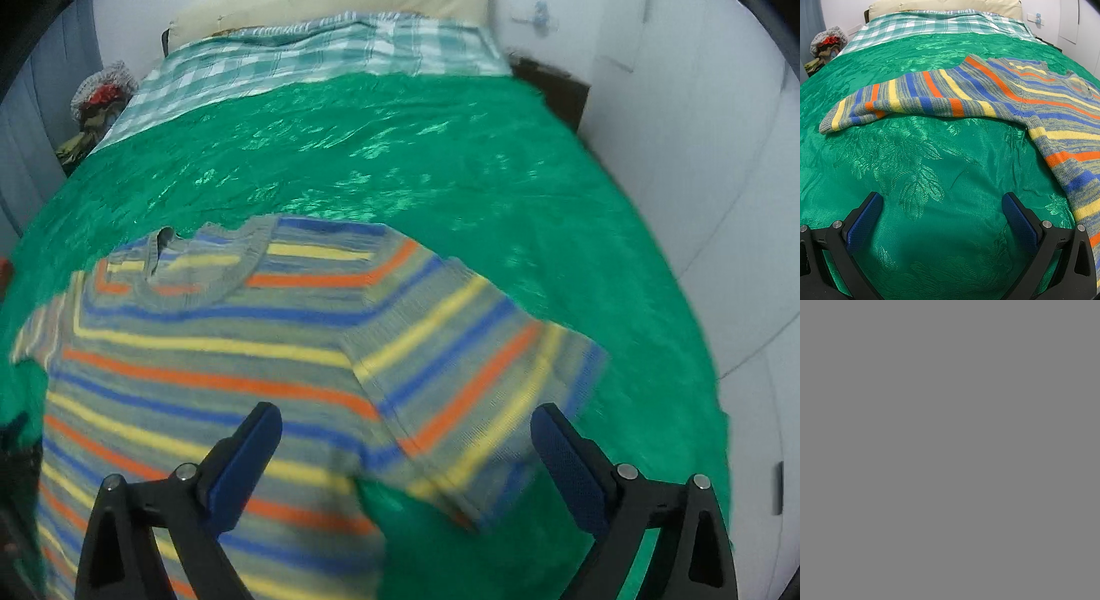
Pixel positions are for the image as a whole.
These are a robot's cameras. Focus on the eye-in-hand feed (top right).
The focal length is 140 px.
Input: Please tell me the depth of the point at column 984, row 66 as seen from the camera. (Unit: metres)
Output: 0.17
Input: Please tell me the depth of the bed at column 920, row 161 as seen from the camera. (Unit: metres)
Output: 0.11
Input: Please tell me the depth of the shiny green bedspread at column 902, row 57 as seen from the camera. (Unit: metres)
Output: 0.29
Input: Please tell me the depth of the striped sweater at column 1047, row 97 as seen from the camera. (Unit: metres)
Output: 0.15
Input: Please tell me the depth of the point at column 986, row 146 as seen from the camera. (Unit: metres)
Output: 0.11
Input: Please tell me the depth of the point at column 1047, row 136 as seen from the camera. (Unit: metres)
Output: 0.11
